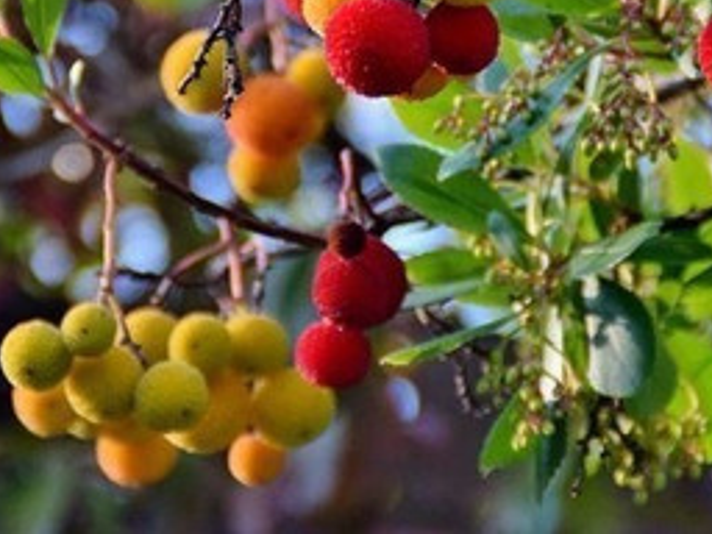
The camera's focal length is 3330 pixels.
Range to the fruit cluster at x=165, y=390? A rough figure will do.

61 cm

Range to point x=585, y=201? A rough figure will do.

65 cm

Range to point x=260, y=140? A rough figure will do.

68 cm

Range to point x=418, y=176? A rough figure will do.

64 cm

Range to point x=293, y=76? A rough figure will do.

70 cm

